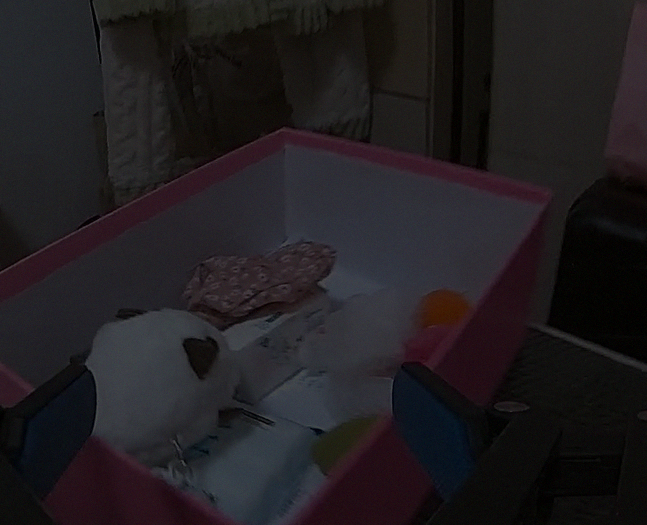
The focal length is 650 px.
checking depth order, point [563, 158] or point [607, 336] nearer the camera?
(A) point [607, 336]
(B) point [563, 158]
(A) point [607, 336]
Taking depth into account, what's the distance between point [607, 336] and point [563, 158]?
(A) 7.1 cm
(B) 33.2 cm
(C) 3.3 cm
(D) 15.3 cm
(B) 33.2 cm
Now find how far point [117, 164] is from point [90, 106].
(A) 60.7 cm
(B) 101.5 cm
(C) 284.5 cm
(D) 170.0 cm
(A) 60.7 cm
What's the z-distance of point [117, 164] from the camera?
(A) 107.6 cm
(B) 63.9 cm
(A) 107.6 cm
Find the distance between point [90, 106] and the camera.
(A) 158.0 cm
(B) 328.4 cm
(A) 158.0 cm
